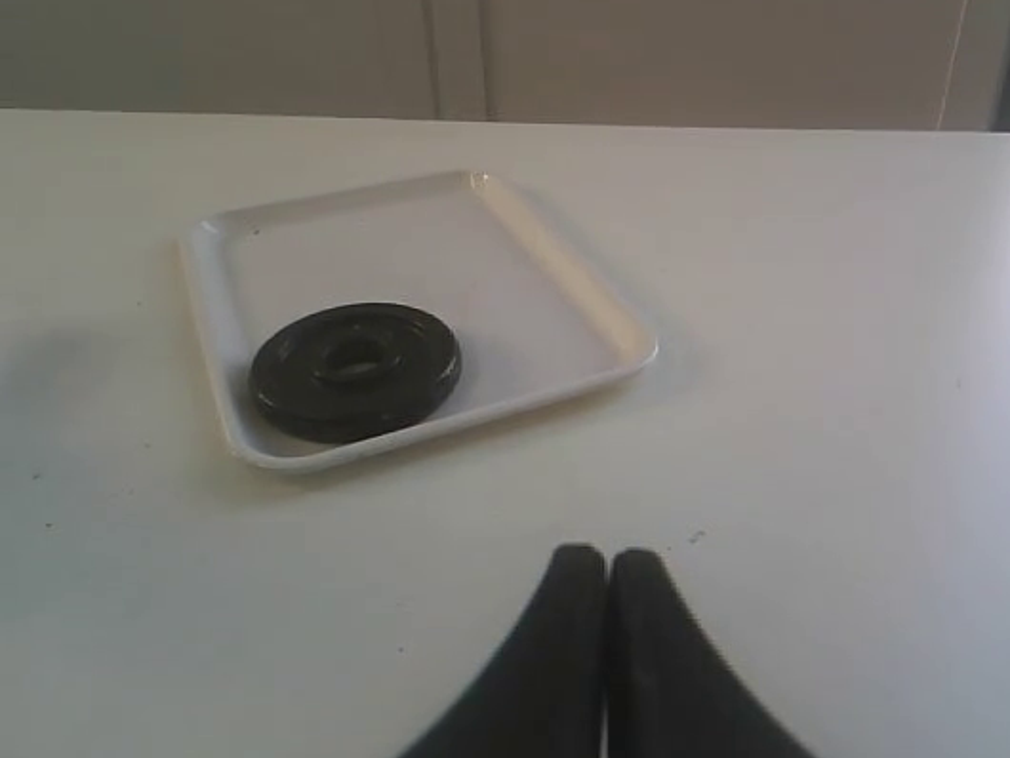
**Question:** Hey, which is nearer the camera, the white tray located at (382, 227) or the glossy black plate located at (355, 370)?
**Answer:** the glossy black plate

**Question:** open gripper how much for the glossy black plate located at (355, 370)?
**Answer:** ~94 mm

